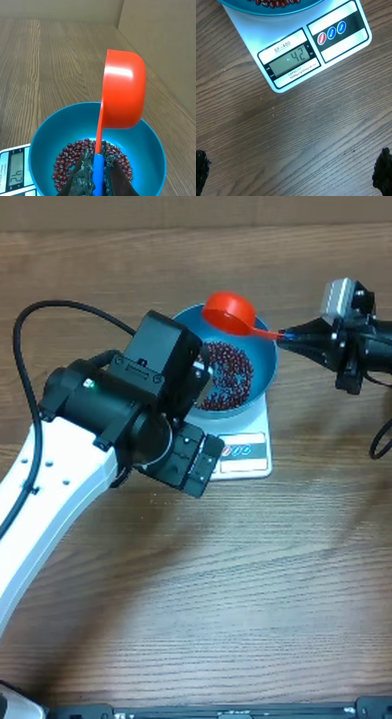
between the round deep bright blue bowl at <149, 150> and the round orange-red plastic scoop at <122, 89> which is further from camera round deep bright blue bowl
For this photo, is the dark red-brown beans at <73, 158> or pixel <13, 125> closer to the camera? dark red-brown beans at <73, 158>
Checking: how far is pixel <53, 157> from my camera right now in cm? 26.3
